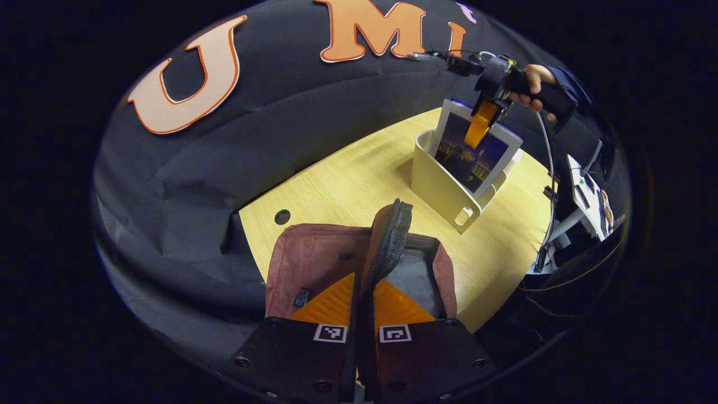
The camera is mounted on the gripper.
What distance separates the brown schoolbag located at (314, 258) from the camera? Reply in plain English. About 35.0 cm from the camera.
Given the spot at pixel (467, 274) and the spot at pixel (245, 193), return the one closer to the camera. Reply in plain English. The spot at pixel (467, 274) is in front.
What's the depth of the white bookshelf located at (443, 191) in this frame? Reply in plain English. Around 40.2 cm.
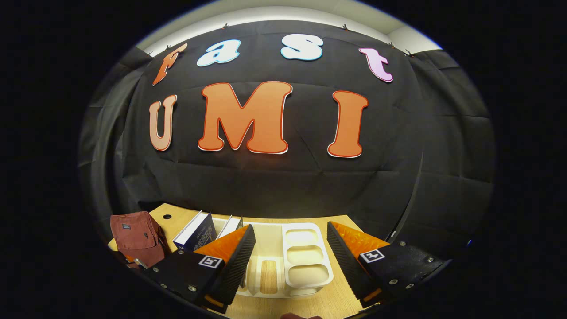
What distance separates the blue book located at (197, 232) from the camera? Reply in plain English. About 23.5 cm from the camera.
Given the spot at pixel (179, 144) and the bookshelf located at (305, 261), return the one closer to the camera. Reply in plain English. The bookshelf located at (305, 261) is in front.
What's the depth of the spot at pixel (299, 266) in this frame? Reply in plain English. Around 21.7 cm.
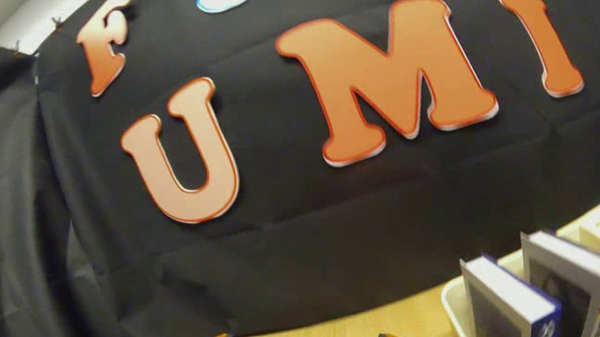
What distance separates the spot at pixel (312, 321) from the camera? Reply in plain English. About 64.8 cm from the camera.
What's the depth of the spot at pixel (147, 94) in this frame? Reply in plain English. Around 61.6 cm.
